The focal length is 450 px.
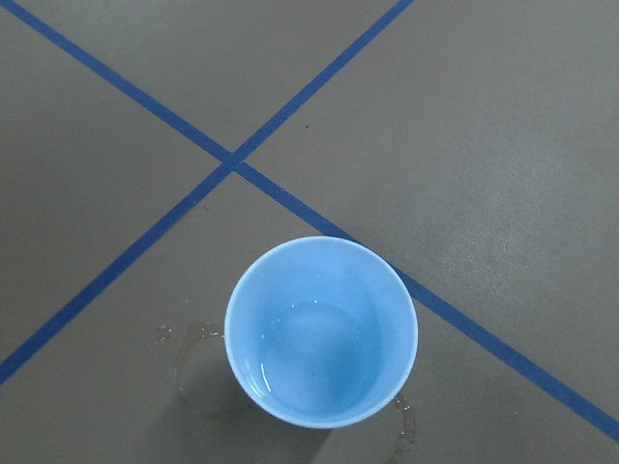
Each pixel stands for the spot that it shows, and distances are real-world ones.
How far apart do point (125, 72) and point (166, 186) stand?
11.1 centimetres

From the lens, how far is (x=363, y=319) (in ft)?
0.820

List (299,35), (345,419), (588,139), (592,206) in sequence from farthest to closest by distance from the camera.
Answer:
1. (299,35)
2. (588,139)
3. (592,206)
4. (345,419)

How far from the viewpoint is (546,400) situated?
246 millimetres

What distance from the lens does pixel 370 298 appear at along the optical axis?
0.754 ft

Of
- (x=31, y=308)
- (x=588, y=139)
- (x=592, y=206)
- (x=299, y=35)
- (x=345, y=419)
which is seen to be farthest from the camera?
(x=299, y=35)

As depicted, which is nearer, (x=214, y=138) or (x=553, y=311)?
(x=553, y=311)

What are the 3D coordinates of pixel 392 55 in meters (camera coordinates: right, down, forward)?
(0.066, -0.140, 0.357)

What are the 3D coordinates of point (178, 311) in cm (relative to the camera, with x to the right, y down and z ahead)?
(-7.7, 4.8, 26.3)

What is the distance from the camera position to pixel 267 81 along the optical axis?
1.122ft

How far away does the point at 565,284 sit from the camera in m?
0.276

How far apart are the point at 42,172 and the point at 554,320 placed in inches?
13.47

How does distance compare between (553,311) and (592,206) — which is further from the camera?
(592,206)

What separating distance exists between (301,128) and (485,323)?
0.590 ft

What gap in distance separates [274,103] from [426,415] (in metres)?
0.233

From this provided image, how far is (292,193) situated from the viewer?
30.0 cm

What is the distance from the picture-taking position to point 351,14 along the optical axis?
14.83 inches

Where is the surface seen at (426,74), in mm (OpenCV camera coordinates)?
(91, -122, 349)

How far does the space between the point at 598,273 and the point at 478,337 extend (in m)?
0.093

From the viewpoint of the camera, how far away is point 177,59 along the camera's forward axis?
34.9cm

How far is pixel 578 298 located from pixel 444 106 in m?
0.162

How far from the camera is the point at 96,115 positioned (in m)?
0.323

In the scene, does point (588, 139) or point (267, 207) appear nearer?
point (267, 207)
